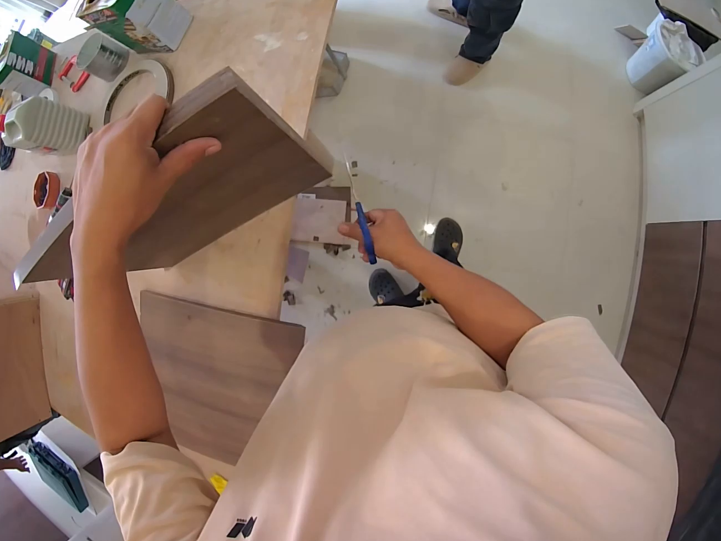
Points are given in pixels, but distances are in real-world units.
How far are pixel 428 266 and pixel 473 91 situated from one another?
1.113m

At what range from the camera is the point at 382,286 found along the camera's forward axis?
133.4 cm

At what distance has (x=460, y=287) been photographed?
441mm

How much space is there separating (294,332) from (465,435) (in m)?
0.409

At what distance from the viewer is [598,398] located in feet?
0.648

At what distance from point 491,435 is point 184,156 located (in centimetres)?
30.9

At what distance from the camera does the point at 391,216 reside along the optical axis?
0.533 m

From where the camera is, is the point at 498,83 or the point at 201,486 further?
the point at 498,83

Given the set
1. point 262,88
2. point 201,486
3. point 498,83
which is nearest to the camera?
point 201,486

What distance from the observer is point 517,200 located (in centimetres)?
126.3

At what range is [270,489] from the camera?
0.749 feet

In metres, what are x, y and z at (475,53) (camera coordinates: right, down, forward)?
(0.448, -0.844, 1.084)

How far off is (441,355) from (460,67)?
1.281m

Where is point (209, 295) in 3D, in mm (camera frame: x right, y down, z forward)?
(-286, 50, 601)

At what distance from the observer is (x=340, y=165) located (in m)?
1.364

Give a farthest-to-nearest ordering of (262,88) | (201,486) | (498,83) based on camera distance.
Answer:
1. (498,83)
2. (262,88)
3. (201,486)

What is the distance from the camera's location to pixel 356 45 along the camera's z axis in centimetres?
129.7

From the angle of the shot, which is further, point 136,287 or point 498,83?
point 498,83

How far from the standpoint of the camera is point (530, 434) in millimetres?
191

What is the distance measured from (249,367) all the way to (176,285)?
0.717ft

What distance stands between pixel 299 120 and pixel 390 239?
27.0cm

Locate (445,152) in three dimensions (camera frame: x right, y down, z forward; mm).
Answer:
(341, -471, 1283)
